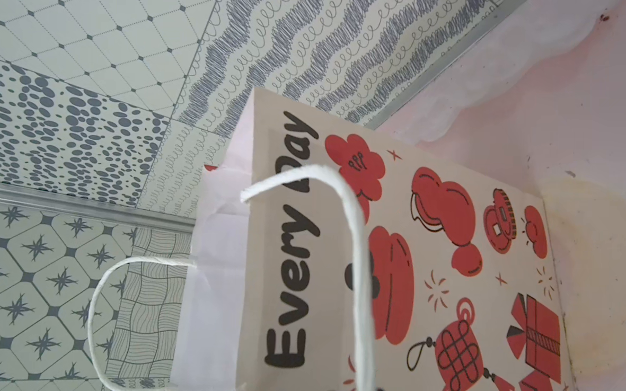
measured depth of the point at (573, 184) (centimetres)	27.7
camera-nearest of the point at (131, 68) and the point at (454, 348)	point at (454, 348)
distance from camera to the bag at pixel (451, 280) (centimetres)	20.0
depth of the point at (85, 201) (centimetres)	85.8
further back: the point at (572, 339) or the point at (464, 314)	point at (572, 339)
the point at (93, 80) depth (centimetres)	53.7
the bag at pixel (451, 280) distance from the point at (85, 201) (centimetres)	88.1
